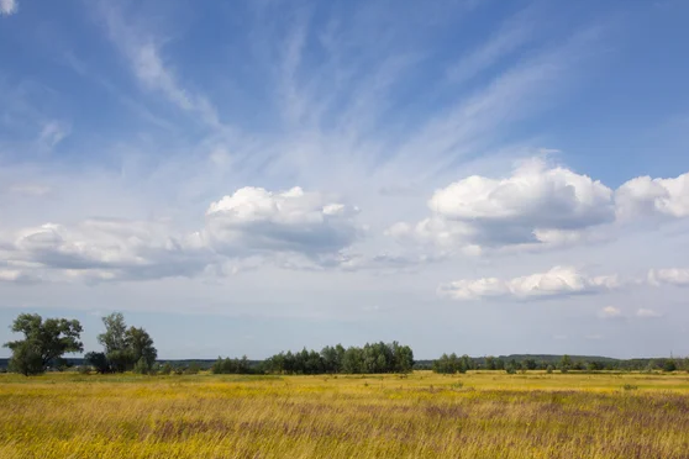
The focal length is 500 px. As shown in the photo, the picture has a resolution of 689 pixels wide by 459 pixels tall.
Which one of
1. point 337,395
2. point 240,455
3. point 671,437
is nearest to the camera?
point 240,455

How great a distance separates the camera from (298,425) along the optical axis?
1382 cm

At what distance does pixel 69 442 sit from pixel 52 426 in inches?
198

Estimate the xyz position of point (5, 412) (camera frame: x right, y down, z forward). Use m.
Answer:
(-11.80, 6.41, 17.52)

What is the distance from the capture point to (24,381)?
55.4m

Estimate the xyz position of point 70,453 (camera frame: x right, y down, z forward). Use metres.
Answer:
(-4.84, 3.98, 8.89)

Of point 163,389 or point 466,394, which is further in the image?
point 163,389

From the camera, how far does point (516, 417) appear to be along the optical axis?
16964mm

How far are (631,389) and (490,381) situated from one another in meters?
20.6

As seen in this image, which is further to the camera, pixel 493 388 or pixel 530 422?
pixel 493 388

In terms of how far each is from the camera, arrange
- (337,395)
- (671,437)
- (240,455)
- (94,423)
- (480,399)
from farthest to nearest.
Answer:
1. (337,395)
2. (480,399)
3. (94,423)
4. (671,437)
5. (240,455)

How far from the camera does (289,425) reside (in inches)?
538

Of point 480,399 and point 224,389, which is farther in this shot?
point 224,389

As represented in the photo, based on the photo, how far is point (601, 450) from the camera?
10150mm

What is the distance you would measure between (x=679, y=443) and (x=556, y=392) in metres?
22.3

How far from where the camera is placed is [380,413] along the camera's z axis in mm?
17731

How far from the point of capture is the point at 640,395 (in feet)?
94.9

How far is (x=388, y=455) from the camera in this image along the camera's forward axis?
9366 millimetres

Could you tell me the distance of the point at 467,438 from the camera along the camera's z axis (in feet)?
38.2

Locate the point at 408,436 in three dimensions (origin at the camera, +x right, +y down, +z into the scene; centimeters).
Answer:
(155, 506, 1219)

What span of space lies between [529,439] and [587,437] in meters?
2.64

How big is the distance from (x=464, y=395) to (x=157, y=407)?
17148mm

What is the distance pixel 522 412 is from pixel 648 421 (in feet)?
13.1
